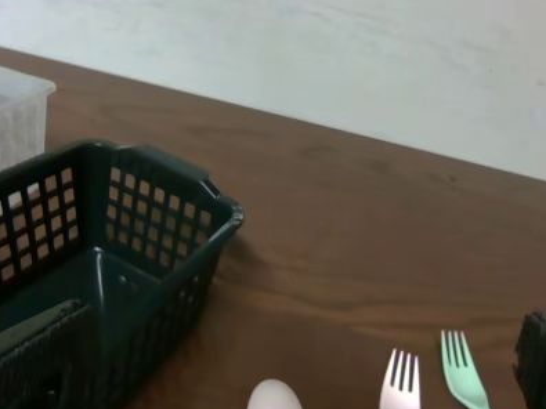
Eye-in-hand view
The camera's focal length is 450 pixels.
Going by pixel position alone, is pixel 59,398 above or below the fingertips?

Below

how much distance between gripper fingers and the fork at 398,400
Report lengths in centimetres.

Roughly 22.1 centimetres

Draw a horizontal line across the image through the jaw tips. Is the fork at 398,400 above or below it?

Below

